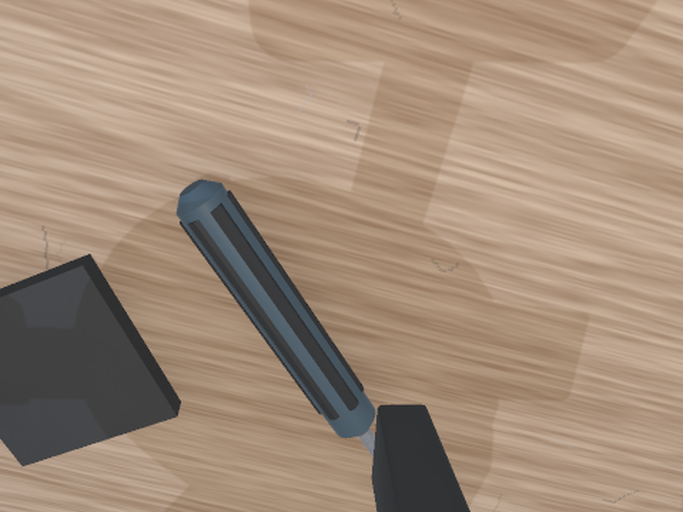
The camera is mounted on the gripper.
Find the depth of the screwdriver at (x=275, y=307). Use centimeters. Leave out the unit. 14
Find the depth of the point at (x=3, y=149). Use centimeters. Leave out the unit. 14
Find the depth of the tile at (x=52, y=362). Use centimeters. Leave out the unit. 16
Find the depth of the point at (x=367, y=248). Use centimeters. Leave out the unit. 15
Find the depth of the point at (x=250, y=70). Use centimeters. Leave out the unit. 13
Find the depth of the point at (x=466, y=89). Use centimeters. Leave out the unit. 14
